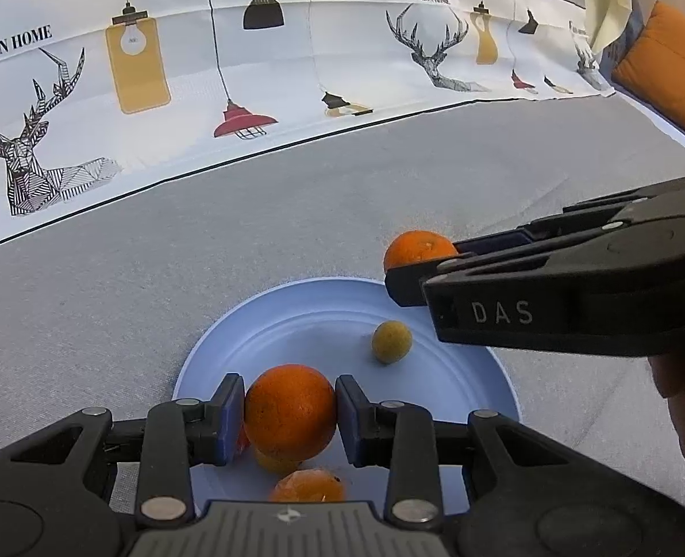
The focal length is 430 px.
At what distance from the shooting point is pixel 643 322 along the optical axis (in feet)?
0.236

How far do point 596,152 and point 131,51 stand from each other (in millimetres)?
676

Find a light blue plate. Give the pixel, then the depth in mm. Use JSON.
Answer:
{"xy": [345, 311], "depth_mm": 284}

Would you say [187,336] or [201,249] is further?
[201,249]

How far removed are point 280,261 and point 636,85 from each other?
56.38 inches

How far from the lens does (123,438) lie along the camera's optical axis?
81mm

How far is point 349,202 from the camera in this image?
0.383 m

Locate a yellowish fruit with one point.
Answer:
(274, 464)

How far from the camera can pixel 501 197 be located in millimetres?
429

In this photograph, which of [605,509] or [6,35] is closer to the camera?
[605,509]

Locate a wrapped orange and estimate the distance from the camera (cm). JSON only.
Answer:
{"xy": [308, 487], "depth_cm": 18.0}

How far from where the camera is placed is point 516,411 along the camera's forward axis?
22.7 cm

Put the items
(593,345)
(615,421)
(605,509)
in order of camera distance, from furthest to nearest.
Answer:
(615,421), (593,345), (605,509)

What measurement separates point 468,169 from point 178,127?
1.068ft

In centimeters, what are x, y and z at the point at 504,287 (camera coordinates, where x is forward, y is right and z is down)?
(10.1, 4.0, 0.2)

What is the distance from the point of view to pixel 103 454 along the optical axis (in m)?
0.074

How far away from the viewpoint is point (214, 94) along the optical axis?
0.455 m

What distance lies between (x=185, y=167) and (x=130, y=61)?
15.1 centimetres

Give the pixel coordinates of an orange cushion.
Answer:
[678,81]

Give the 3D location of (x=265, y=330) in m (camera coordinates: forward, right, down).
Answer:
(0.265, -0.048, 0.032)

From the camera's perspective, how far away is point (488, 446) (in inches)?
3.13

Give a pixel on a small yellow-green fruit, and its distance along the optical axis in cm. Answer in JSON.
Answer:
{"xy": [392, 341], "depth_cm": 25.7}
